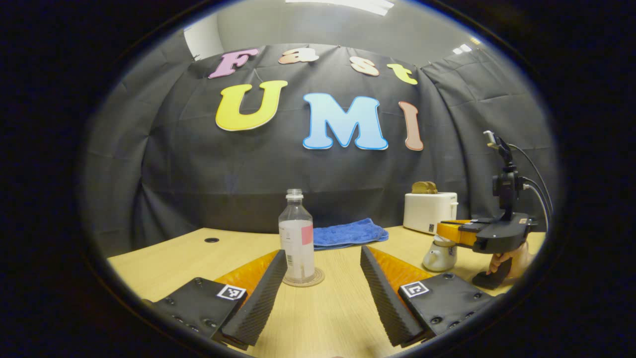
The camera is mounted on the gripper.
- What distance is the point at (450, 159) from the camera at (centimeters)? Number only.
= 72.4
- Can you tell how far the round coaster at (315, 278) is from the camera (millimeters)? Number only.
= 281
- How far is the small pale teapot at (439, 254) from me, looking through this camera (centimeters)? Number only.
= 21.7
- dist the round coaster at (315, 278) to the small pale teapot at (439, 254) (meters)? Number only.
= 0.267
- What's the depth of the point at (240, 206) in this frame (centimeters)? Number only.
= 59.0
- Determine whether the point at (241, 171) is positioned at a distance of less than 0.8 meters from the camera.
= Yes
